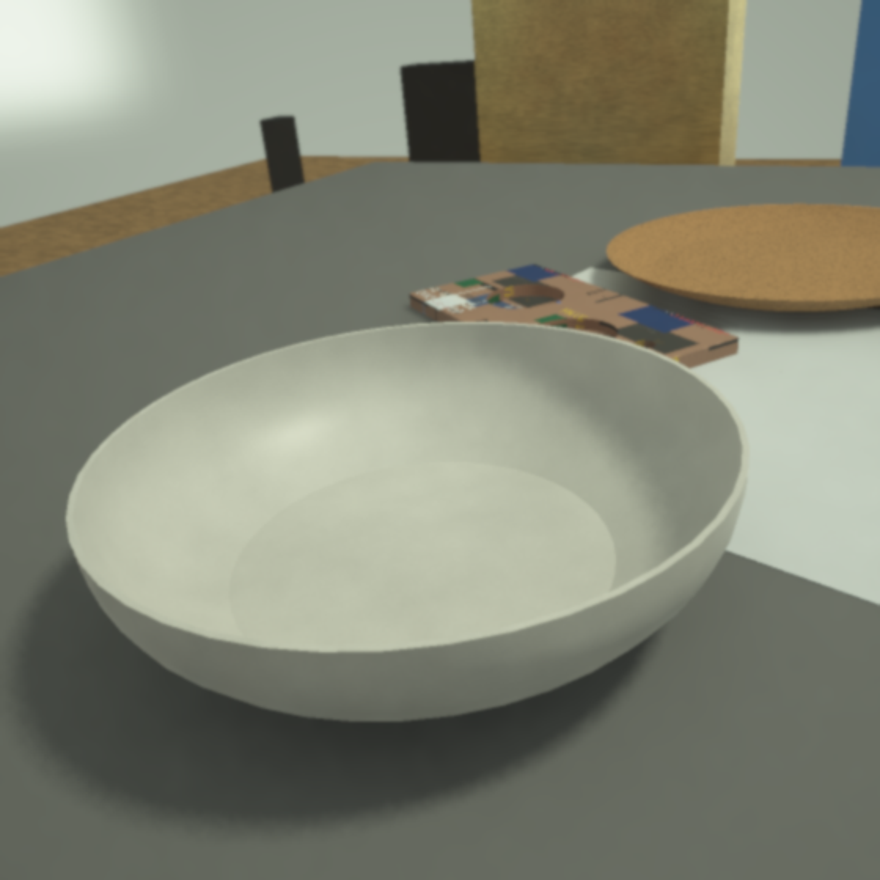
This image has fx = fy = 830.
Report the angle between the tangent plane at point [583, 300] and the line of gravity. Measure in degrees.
90
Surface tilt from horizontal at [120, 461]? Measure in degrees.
84
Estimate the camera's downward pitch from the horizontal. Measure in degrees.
27
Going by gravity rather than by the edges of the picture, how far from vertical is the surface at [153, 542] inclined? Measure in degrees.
44
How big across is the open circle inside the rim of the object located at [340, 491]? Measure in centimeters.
18.8
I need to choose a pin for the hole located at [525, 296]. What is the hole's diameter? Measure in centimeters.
4.6
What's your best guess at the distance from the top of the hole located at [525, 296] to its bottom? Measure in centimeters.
0.7
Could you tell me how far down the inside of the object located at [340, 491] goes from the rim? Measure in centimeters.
4.4
